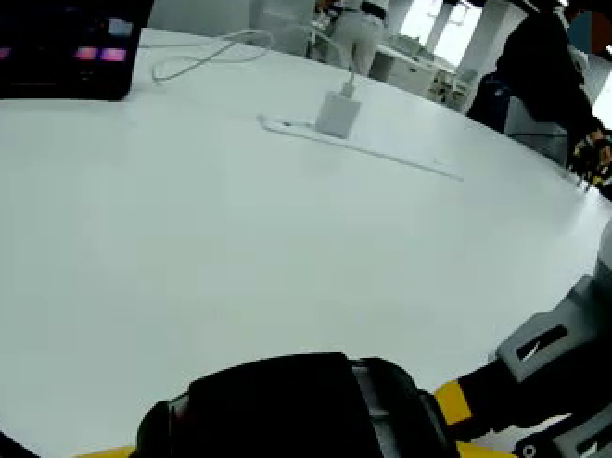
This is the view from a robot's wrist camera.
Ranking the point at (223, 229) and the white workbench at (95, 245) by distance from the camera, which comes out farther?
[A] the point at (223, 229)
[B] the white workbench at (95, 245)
[A]

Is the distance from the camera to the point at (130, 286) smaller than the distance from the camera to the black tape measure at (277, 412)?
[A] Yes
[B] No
[B]

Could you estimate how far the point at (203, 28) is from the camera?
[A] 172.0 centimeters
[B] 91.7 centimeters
[B]

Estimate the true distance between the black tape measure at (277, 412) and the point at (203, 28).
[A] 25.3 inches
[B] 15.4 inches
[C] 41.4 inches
[C]

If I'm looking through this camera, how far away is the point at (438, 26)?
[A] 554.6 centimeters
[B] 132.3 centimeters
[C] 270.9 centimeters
[A]

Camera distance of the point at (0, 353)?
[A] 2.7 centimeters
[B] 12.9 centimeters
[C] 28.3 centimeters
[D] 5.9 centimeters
[B]

